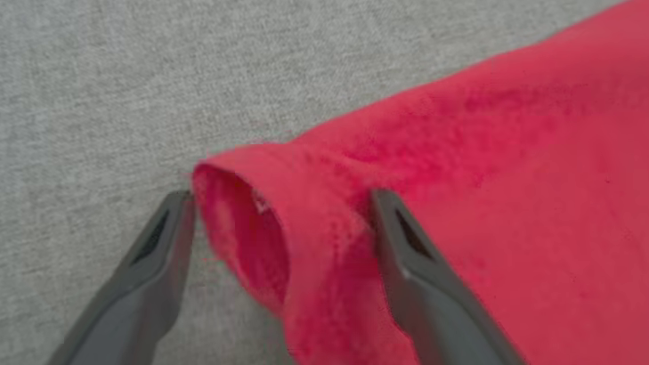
Query: Camera-to-garment at 523,206 range (cm)? Reply in plain English.
Result: It's 12.6 centimeters away.
Query: Depth estimate for the surface at 451,144, please. Measure in cm. Reply in plain English.
Result: 12.6 centimeters.
Query: From the camera's point of view, is the surface at 329,45 or the surface at 5,106 farther away? Reply in plain English.
Result: Probably the surface at 329,45.
Query: Taking depth into account, what's the distance between the surface at 545,143 and the garment at 523,206 (cm)? Reply in plain English.
Result: It's about 2.2 centimeters.
Query: Tell me whether the surface at 174,158 is closer to the camera than the surface at 545,143.
Result: Yes.
Query: does the camera sit more than 20 centimeters from the surface at 184,86
Result: No.
Query: What's the distance from my viewpoint to the surface at 299,52 (cm)? Reply in plain English.
Result: It's about 12.9 centimeters away.
